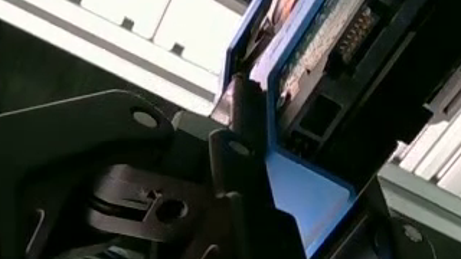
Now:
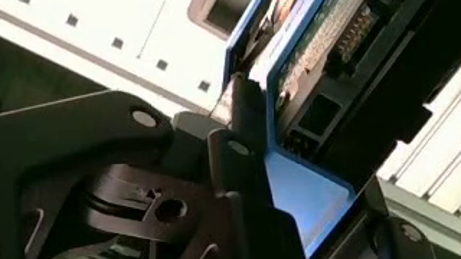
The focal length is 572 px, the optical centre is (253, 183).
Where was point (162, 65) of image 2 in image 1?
[177, 49]
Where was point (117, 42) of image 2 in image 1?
[127, 23]
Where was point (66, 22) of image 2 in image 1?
out of view
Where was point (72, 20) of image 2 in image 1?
out of view
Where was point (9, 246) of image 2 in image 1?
on the gripper
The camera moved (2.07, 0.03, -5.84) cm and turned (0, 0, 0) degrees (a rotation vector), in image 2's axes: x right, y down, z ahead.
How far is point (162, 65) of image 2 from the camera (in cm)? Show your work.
Match in image 1: (177, 49)
Lens distortion: small
With the camera's turn undone = (177, 49) rotated by (0, 0, 0) degrees = (177, 49)
Parallax in y = 49 - 65 = -16 px
Pixels from centre = 49 - 183 = -134 px
Depth = (focal length × move down - pixels from centre × move ahead) / parallax = (572 × 0.03 - (-134) × (-5.84)) / (-16) = (17.16 - 782.56) / (-16) = -765.4 / (-16) = 47.8 cm
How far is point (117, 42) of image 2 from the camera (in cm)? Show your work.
Match in image 1: (127, 23)
Lens distortion: small
With the camera's turn undone = (127, 23) rotated by (0, 0, 0) degrees = (127, 23)
Parallax in y = 23 - 42 = -19 px
Pixels from centre = 23 - 183 = -160 px
Depth = (focal length × move down - pixels from centre × move ahead) / parallax = (572 × 0.03 - (-160) × (-5.84)) / (-19) = (17.16 - 934.4) / (-19) = -917.24 / (-19) = 48.3 cm
